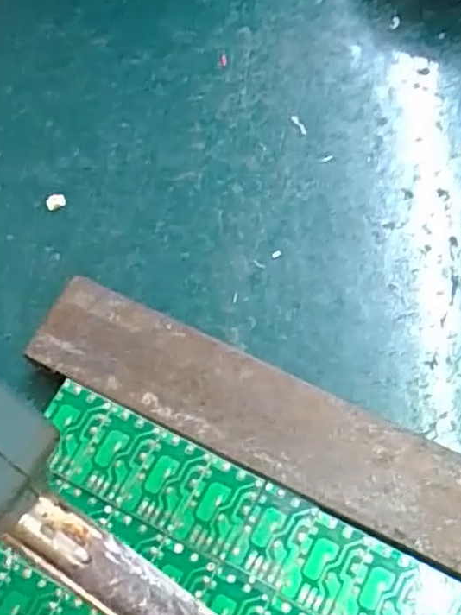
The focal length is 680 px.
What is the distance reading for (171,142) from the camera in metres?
0.290

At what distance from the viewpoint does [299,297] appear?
9.97 inches

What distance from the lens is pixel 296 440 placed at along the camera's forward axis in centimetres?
21.6

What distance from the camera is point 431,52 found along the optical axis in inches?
11.62

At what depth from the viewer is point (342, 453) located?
213 millimetres

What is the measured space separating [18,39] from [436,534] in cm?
27.2

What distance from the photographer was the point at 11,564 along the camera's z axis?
209mm

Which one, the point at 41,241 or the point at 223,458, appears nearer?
the point at 223,458

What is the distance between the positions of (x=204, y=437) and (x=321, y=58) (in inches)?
6.76

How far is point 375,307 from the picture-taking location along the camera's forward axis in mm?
250

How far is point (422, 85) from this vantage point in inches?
11.29

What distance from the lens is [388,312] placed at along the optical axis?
0.249 meters

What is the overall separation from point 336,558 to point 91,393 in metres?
0.097

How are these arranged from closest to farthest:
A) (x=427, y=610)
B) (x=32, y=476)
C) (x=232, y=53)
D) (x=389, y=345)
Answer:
(x=32, y=476), (x=427, y=610), (x=389, y=345), (x=232, y=53)

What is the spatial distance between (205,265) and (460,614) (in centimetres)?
15.0

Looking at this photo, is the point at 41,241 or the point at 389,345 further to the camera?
the point at 41,241

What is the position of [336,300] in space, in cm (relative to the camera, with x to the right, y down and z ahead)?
(3.9, -0.2, 25.2)

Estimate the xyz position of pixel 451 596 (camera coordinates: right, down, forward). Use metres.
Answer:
(0.066, 0.087, 0.193)

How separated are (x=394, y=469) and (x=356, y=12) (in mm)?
202

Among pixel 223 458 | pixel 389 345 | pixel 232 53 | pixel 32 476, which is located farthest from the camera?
pixel 232 53

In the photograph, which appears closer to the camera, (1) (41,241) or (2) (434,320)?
(2) (434,320)

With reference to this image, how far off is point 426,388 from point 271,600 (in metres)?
0.091

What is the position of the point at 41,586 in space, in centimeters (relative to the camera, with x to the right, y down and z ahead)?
(-5.8, 8.6, 20.6)
